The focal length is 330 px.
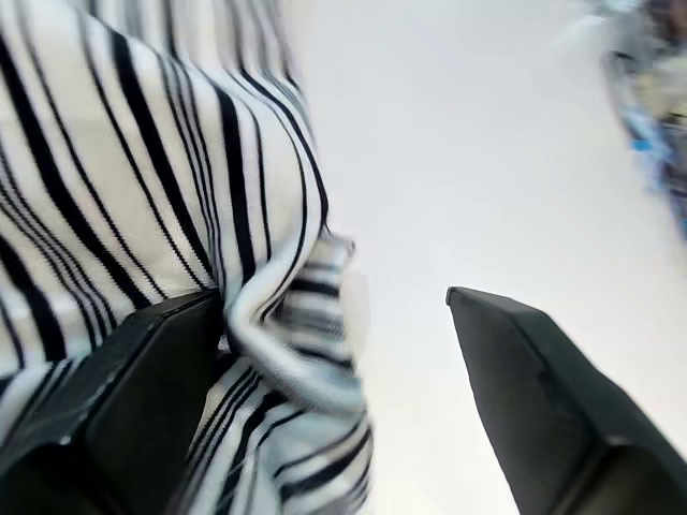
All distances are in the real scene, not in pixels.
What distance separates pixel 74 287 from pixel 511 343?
105mm

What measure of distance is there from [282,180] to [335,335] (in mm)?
52

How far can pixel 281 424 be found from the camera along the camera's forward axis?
0.10 m

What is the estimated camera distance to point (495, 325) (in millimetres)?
75

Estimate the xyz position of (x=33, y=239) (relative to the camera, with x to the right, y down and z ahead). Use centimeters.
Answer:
(-7.3, -0.9, 7.7)

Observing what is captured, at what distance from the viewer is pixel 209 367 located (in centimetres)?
8.5

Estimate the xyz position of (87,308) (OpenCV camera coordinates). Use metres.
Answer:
(-0.064, 0.008, 0.082)

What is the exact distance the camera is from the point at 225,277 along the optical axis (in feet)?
0.30

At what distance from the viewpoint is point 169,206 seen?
0.09m

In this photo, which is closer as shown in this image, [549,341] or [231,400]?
[549,341]

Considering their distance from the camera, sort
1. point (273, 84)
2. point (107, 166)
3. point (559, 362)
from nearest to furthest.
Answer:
point (559, 362) < point (107, 166) < point (273, 84)

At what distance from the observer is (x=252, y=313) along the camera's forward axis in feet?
0.29

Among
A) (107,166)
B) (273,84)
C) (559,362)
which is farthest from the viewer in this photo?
(273,84)

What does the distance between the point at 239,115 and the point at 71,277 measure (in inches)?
2.46

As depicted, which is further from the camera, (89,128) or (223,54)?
(223,54)

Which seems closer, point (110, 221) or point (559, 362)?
point (559, 362)

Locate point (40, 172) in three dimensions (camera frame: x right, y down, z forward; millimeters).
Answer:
(-70, -24, 75)

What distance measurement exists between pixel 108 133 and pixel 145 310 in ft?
0.15

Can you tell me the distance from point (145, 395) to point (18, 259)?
0.05 m

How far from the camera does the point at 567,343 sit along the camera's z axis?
0.06 metres

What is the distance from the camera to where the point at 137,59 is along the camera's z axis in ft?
0.28

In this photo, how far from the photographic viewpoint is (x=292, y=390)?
92 millimetres

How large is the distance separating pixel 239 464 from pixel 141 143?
90mm
